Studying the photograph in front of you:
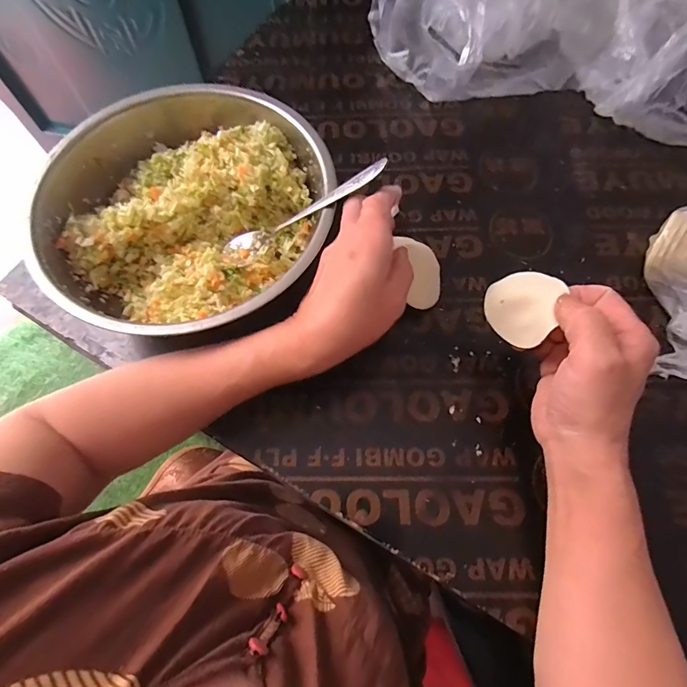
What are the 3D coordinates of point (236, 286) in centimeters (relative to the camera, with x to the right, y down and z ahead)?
(-9.7, -5.1, 35.8)

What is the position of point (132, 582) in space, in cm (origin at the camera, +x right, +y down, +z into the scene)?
(-10.5, 11.8, 19.0)

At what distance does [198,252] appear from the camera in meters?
0.366

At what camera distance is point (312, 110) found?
477 mm

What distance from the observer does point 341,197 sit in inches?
12.30

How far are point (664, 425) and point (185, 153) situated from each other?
19.21 inches

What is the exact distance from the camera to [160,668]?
0.165 metres

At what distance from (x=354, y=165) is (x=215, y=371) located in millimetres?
298

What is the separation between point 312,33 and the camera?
0.524 metres

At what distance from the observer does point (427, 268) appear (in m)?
0.374

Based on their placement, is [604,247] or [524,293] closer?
[524,293]

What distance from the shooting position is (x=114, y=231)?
352 mm

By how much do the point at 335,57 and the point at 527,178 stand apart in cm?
28.7

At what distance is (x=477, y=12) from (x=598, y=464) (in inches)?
14.09

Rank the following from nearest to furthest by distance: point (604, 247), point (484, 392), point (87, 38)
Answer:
point (484, 392) < point (604, 247) < point (87, 38)

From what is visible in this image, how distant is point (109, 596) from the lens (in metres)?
0.178

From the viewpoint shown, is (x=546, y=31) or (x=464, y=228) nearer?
(x=464, y=228)

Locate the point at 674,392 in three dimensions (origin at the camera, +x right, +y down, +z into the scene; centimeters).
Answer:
(28.6, 4.3, 35.5)

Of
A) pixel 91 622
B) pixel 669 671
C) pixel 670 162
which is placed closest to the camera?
pixel 91 622

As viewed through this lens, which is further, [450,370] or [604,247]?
[604,247]

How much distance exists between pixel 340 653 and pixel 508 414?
0.220 metres

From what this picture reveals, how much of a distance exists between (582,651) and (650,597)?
5.1 centimetres

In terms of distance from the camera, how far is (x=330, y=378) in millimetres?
356
